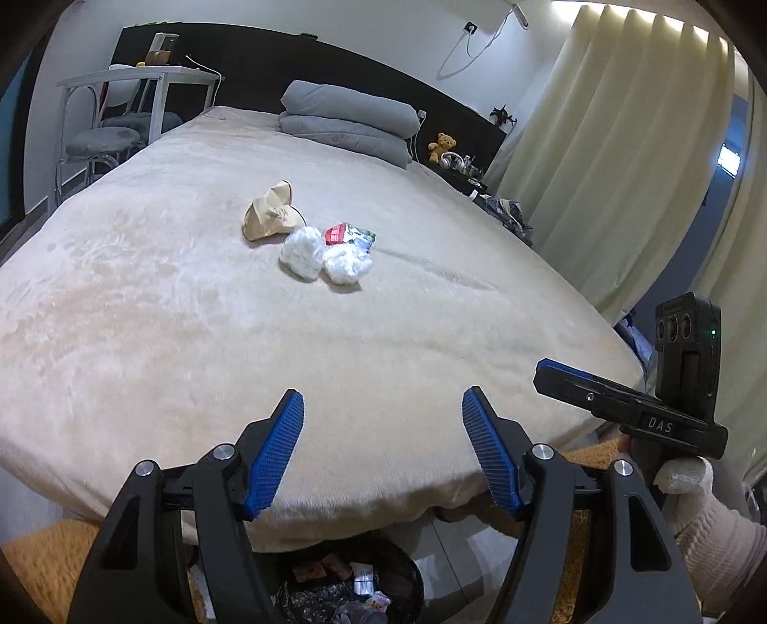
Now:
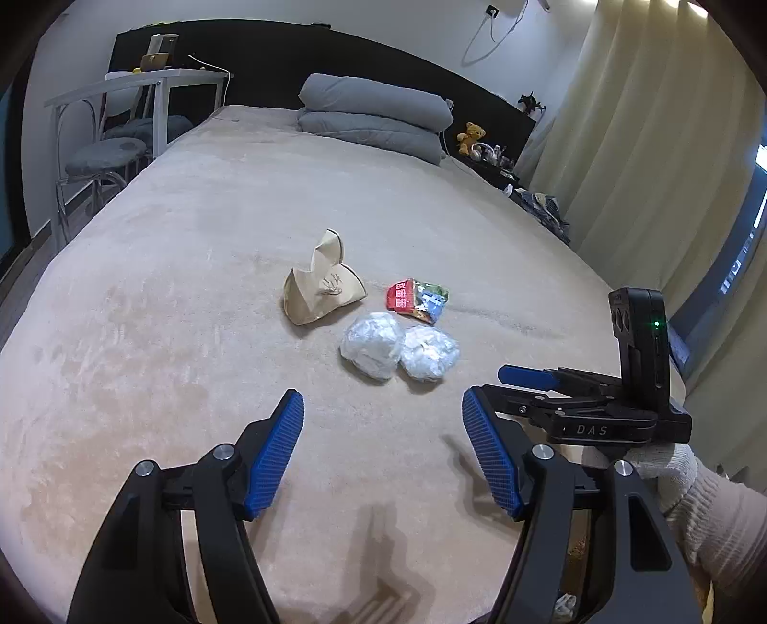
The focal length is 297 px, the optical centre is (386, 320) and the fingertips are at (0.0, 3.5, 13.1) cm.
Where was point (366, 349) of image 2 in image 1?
[296, 249]
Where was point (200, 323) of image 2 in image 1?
[181, 235]
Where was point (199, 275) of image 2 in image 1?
[185, 207]
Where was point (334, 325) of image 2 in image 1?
[279, 244]
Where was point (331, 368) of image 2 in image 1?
[272, 268]
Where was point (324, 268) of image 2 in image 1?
[275, 202]
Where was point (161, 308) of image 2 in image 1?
[155, 224]
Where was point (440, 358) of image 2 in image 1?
[354, 262]
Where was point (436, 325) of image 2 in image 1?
[358, 248]
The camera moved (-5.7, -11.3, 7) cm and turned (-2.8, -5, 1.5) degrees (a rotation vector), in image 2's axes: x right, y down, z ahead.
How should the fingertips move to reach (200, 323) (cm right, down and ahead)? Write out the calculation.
In image 1: (181, 235)
Lens distortion: too large to triangulate
Depth by eye ≈ 22.4 cm
Right of the camera ≈ -16.4 cm
Down from the camera ≈ 0.3 cm
From the fingertips = (right, down, depth) - fingertips = (-16.4, 0.3, 22.4) - (0.0, 3.5, 13.1) = (-16.4, -3.2, 9.3) cm
Would the fingertips close on that exact spot? no
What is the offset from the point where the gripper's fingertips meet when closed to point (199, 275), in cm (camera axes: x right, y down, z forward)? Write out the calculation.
In image 1: (185, 207)
Lens distortion: too large to triangulate
Depth by eye ≈ 25.3 cm
Right of the camera ≈ -18.8 cm
Down from the camera ≈ -4.5 cm
From the fingertips = (right, down, depth) - fingertips = (-18.8, -4.5, 25.3) - (0.0, 3.5, 13.1) = (-18.8, -8.0, 12.2) cm
Would the fingertips close on that exact spot? no
